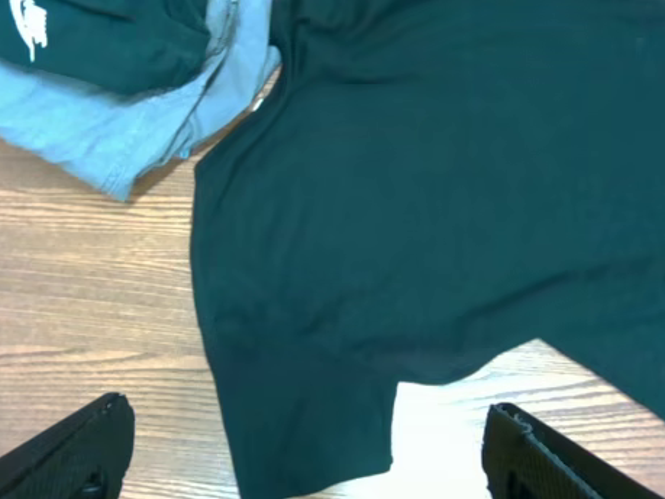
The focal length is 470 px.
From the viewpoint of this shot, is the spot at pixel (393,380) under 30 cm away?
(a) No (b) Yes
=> (a) No
